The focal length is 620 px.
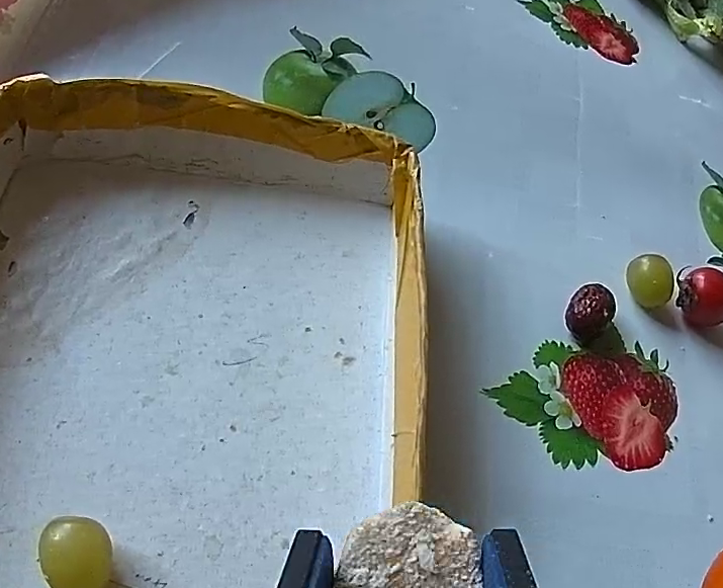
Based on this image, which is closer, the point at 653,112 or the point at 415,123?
the point at 415,123

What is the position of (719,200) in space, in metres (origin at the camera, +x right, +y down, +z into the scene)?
(0.216, -0.064, 0.335)

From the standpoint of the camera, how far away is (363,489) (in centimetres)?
20.3

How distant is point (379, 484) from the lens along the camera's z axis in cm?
20.5

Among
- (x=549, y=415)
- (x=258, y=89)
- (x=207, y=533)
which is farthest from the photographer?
(x=258, y=89)

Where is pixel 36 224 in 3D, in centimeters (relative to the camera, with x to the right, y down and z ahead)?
(-13.8, -3.4, 24.1)

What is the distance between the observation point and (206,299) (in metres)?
0.238

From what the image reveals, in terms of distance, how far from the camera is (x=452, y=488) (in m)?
0.214

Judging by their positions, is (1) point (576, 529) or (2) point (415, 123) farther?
(2) point (415, 123)

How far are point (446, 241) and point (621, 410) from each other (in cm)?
10.8

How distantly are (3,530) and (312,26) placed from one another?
0.289m

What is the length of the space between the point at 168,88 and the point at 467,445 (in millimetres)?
189

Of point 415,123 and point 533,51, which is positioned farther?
point 533,51

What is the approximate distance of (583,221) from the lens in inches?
12.08

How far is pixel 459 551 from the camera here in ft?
0.376

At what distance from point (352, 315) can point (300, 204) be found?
0.060 metres

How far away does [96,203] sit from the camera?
253 mm

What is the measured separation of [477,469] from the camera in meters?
0.220

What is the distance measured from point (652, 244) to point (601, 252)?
0.038 meters

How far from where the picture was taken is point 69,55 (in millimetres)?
302

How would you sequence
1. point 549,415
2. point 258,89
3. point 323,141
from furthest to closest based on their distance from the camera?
point 258,89
point 323,141
point 549,415

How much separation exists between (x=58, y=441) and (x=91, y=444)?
0.013m

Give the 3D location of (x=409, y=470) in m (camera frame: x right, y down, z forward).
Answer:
(0.014, 0.051, 0.176)
